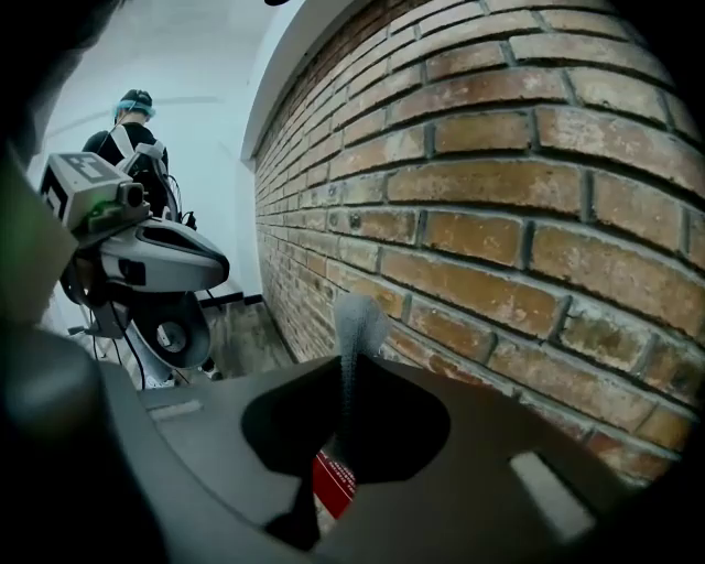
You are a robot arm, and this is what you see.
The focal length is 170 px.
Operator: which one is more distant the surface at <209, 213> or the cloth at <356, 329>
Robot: the surface at <209, 213>
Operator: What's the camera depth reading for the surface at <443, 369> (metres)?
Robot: 0.200 m
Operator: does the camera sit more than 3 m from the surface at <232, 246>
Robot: no
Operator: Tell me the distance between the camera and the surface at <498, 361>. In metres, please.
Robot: 0.141 m
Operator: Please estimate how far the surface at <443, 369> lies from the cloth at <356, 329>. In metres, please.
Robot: 0.188 m
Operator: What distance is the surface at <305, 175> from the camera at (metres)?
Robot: 0.441 m
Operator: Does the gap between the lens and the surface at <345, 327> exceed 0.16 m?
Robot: no
